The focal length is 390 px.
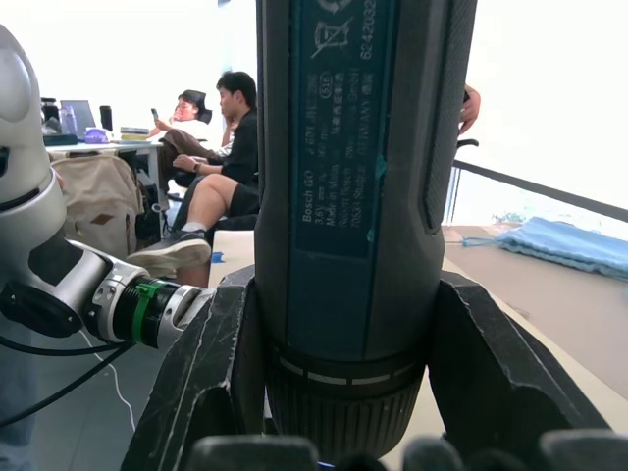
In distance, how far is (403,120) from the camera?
59 millimetres

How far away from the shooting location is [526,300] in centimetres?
52.2

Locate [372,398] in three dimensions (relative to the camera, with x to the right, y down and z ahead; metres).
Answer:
(0.012, 0.033, 0.077)

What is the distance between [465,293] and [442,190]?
0.021 m

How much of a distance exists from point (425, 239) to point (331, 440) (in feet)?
0.162

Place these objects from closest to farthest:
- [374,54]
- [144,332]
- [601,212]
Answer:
[374,54] < [144,332] < [601,212]

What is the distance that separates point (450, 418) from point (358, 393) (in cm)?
1.8

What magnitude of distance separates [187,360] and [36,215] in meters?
0.277

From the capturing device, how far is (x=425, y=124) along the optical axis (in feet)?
0.199

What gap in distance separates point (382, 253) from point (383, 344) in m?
0.019

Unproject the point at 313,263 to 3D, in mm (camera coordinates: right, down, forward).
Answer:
(0, 5, 67)

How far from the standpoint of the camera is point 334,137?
0.060 meters

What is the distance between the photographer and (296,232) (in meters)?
0.066

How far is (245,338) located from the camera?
0.069m

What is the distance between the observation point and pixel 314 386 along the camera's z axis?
0.077 meters

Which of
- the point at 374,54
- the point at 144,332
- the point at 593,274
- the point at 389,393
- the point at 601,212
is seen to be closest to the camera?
the point at 374,54

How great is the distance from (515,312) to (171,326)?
0.412 metres

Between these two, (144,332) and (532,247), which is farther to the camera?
(532,247)

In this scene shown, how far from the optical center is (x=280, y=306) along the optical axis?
7.4cm

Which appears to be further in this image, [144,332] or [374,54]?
[144,332]

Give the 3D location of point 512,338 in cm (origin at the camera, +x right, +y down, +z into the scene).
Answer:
(3.3, 1.7, 6.3)

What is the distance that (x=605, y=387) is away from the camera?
14.16 inches

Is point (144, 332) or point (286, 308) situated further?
point (144, 332)
